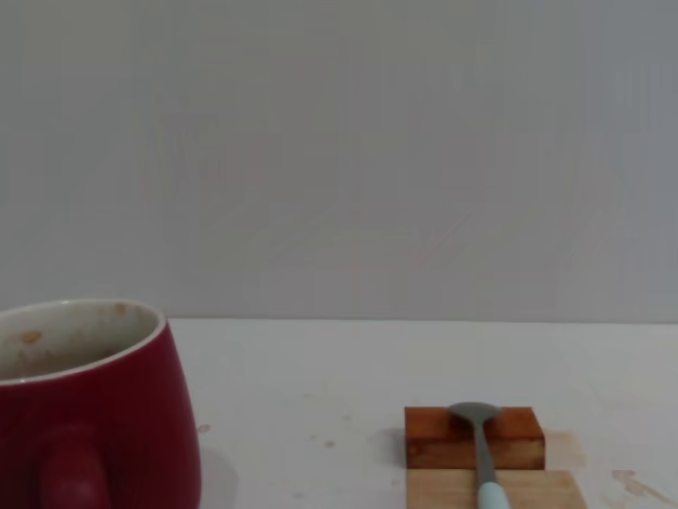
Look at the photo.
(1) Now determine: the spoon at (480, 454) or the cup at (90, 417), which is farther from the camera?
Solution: the spoon
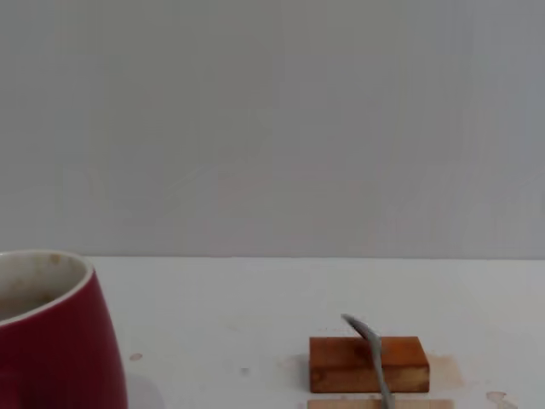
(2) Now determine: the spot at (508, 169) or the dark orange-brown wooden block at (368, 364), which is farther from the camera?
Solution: the spot at (508, 169)
